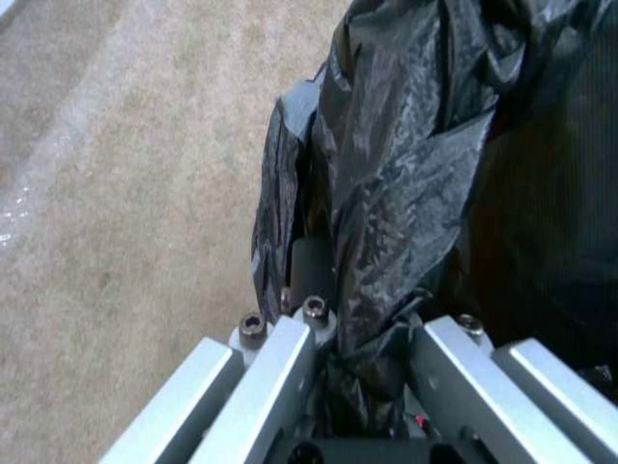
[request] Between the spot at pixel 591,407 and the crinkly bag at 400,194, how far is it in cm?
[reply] 5.4
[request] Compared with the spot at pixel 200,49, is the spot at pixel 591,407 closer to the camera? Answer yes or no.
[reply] Yes.
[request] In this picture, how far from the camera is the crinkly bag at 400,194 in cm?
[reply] 8.6
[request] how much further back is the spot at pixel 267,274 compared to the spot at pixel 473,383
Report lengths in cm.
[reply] 7.2
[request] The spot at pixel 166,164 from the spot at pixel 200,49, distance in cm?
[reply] 21.9
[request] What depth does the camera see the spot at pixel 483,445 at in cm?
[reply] 7.1
